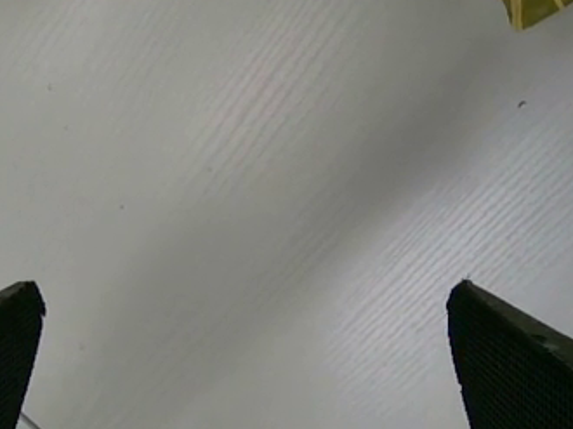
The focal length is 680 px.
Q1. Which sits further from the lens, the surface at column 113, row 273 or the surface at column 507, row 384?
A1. In terms of distance to the camera, between the surface at column 507, row 384 and the surface at column 113, row 273 the larger belongs to the surface at column 113, row 273.

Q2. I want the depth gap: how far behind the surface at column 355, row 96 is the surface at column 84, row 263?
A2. From the camera, the surface at column 84, row 263 is more distant than the surface at column 355, row 96 by 1.8 inches.

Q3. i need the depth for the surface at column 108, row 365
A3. The depth of the surface at column 108, row 365 is 13.9 inches.

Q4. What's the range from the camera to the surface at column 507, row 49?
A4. Measured from the camera, the surface at column 507, row 49 is 11.0 inches away.

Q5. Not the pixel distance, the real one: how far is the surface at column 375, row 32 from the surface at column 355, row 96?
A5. In the real scene, the surface at column 375, row 32 and the surface at column 355, row 96 are separated by 1.1 inches, point to point.

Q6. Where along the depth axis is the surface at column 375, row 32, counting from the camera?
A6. The photo places the surface at column 375, row 32 at a depth of 11.4 inches.

